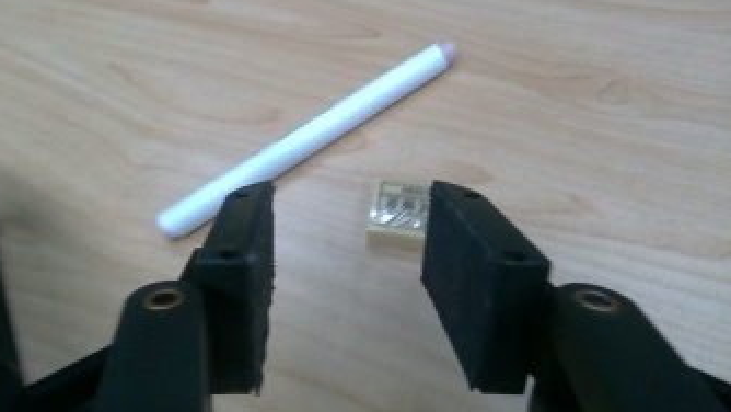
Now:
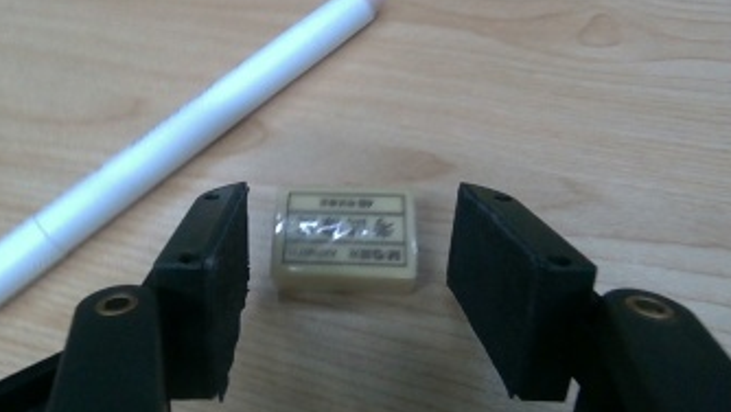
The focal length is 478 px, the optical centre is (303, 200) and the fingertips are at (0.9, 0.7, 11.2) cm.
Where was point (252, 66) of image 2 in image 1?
[357, 97]
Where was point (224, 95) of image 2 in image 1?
[335, 116]
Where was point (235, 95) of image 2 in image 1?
[343, 116]
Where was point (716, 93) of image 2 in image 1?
[692, 145]
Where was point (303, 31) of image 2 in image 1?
[395, 75]
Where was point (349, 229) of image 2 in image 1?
[418, 208]
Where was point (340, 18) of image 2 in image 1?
[423, 68]
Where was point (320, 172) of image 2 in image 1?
[400, 171]
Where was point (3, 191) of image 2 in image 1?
[184, 163]
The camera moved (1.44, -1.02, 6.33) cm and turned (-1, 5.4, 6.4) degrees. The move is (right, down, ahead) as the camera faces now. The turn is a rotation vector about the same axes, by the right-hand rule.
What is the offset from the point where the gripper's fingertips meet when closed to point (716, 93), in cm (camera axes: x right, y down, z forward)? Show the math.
Match in image 1: (692, 145)
Lens distortion: small
Corrected for the turn = (692, 145) rotated by (1, -5.4, -6.4) degrees = (615, 103)
Disparity in x = 615 − 716 = -101 px
Pixels from centre = 615 − 303 = 312 px
Depth = (focal length × move right − pixels from centre × move ahead) / disparity = (478 × 1.44 − 312 × 6.33) / (-101) = (688.32 − 1974.96) / (-101) = -1286.64 / (-101) = 12.7 cm
Right of the camera = (x − centre x) × depth / focal length = (716 − 303) × 12.7 / 478 = 11.0 cm
Down from the camera = (y − centre y) × depth / focal length = (93 − 200) × 12.7 / 478 = -2.8 cm
Offset = (right, down, depth) − fingertips = (11.0, -2.8, 12.7) − (0.9, 0.7, 11.2) = (10.1, -3.5, 1.5) cm
Between the fingers? no
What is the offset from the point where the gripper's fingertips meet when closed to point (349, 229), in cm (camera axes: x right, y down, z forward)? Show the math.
Match in image 1: (418, 208)
Lens distortion: small
Corrected for the turn = (418, 208) rotated by (1, -5.4, -6.4) degrees = (371, 189)
Disparity in y = 189 − 229 = -40 px
Pixels from centre = 189 − 200 = -11 px
Depth = (focal length × move down − pixels from centre × move ahead) / disparity = (478 × (-1.02) − (-11) × 6.33) / (-40) = (-487.56 − (-69.63)) / (-40) = -417.93 / (-40) = 10.4 cm
Right of the camera = (x − centre x) × depth / focal length = (349 − 303) × 10.4 / 478 = 1.0 cm
Down from the camera = (y − centre y) × depth / focal length = (229 − 200) × 10.4 / 478 = 0.6 cm
Offset = (right, down, depth) − fingertips = (1.0, 0.6, 10.4) − (0.9, 0.7, 11.2) = (0.1, -0.1, -0.8) cm
Between the fingers? yes
